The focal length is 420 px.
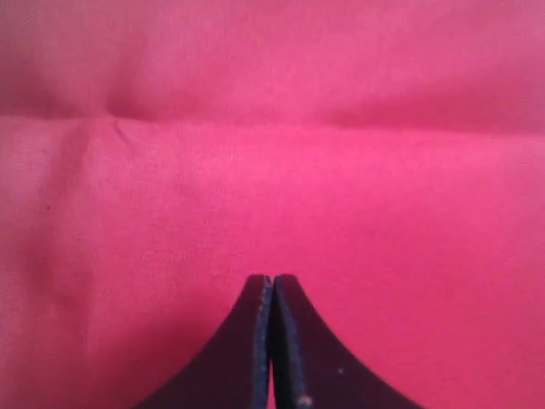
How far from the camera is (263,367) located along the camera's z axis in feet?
0.25

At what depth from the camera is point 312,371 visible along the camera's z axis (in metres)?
0.07

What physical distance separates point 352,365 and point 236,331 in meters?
0.02

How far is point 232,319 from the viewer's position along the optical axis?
0.09 m

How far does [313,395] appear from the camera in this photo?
66 millimetres

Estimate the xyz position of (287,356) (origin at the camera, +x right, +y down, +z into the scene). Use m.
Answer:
(0.003, 0.028, 0.079)

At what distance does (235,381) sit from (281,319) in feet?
0.08

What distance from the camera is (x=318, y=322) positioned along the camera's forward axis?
0.09 m

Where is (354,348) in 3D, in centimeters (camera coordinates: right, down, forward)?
(3.1, 5.5, 16.5)

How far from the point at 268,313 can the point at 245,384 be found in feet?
0.09

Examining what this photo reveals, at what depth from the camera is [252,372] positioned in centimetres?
7.3

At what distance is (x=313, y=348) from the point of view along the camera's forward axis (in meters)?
0.08

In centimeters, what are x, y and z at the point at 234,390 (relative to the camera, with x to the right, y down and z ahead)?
(-0.6, 2.8, 6.7)

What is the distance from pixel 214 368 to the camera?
2.90 inches

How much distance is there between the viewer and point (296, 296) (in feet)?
0.34
